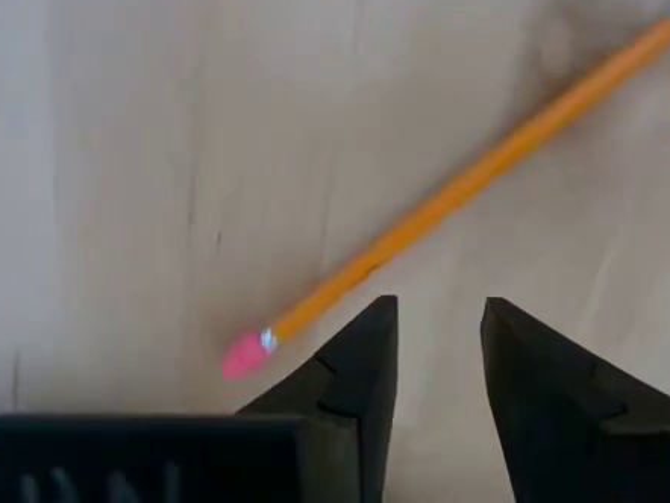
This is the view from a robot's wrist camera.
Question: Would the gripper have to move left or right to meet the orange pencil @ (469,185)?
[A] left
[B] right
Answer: B

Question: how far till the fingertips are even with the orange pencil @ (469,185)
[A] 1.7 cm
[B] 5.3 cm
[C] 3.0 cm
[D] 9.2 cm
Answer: B

